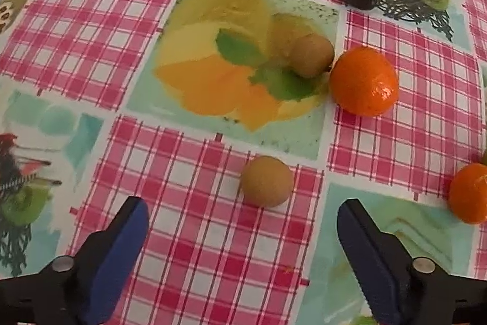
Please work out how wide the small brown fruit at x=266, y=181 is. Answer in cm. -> I'd say 2.7 cm.
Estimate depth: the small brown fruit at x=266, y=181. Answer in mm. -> 145 mm.
